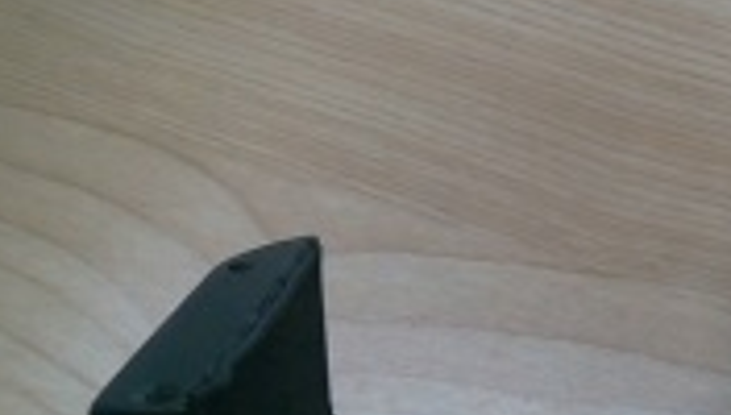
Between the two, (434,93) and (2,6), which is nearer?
(434,93)

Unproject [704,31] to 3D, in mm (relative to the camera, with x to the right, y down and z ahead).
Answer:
(71, -37, 181)

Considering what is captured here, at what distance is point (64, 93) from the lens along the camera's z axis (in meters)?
0.195

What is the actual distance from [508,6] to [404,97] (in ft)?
0.106

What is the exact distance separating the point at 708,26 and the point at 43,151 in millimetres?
135

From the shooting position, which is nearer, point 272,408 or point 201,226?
point 272,408

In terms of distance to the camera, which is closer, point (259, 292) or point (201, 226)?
point (259, 292)

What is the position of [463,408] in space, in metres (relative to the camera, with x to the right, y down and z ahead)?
(0.016, 0.033, 0.145)

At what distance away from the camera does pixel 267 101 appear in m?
0.186

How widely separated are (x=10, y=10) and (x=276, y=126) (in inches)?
2.71

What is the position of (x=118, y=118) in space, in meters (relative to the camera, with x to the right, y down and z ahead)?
(-0.047, -0.017, 0.189)

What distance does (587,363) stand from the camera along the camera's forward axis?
14.5cm

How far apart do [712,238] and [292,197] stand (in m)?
0.077

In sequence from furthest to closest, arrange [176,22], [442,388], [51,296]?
[176,22] > [51,296] > [442,388]

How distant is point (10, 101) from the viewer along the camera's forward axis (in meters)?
0.195

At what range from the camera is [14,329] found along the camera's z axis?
0.166 metres

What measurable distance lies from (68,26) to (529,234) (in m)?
0.109

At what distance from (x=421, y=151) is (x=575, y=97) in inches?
1.28

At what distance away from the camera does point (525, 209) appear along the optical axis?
16.4cm

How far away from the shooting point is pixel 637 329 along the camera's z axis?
0.483 feet

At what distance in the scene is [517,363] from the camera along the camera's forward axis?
0.148 metres

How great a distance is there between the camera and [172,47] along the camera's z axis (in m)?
0.198

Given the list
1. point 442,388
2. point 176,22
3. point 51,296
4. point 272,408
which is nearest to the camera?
point 272,408
